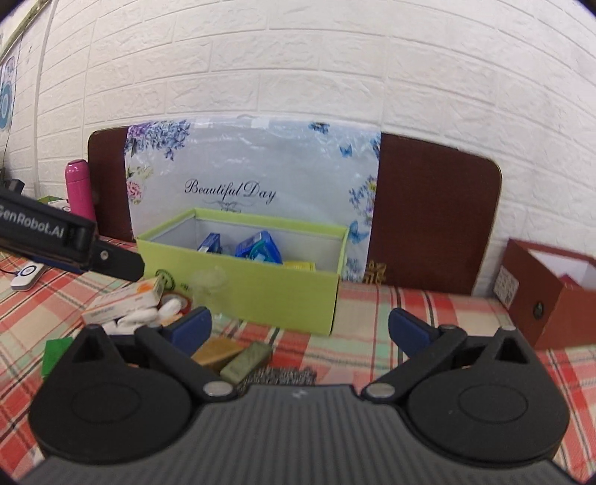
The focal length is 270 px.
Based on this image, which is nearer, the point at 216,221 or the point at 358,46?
the point at 358,46

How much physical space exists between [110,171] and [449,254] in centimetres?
69.7

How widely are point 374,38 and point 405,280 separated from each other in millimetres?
404

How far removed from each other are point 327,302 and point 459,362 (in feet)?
0.748

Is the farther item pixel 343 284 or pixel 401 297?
pixel 343 284

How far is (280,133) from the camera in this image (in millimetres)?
405

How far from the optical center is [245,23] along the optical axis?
36.6cm

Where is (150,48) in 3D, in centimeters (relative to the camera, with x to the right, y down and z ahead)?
(-30.5, -39.8, 40.7)

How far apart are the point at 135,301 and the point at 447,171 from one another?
0.466 m

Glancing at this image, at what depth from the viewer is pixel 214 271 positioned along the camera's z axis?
299mm

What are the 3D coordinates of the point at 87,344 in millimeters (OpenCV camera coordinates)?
(-69, 33, 66)

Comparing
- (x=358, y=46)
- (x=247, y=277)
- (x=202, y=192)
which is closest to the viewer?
(x=247, y=277)

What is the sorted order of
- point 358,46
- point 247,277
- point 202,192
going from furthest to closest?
point 202,192 → point 358,46 → point 247,277

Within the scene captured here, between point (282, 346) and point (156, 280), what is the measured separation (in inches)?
7.24

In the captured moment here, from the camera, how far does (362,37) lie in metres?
0.344

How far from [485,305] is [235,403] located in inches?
18.38

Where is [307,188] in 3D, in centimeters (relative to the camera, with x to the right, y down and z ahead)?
(1.5, -8.2, 42.5)

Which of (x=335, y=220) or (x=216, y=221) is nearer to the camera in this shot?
(x=335, y=220)

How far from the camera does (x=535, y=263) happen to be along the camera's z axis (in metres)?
0.297

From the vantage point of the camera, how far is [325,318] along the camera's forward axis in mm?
311

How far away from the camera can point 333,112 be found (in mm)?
400

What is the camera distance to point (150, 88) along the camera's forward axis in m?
0.439

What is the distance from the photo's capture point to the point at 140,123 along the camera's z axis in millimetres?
469
